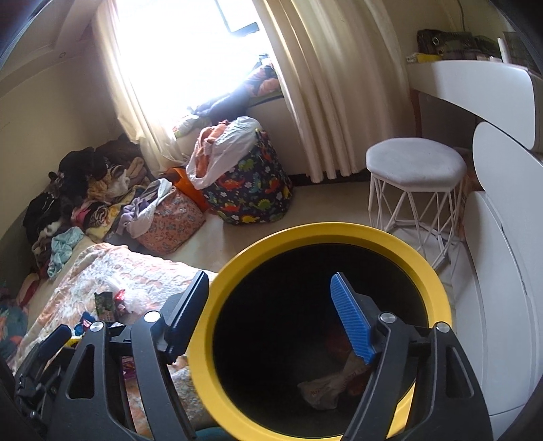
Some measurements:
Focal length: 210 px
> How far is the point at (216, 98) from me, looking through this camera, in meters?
1.246 m
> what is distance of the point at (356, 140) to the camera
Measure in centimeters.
101.7 cm
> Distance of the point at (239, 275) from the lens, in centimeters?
25.1 cm
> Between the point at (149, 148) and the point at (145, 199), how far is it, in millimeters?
559 mm
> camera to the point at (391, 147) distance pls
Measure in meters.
0.582 m
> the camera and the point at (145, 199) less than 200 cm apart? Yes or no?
yes
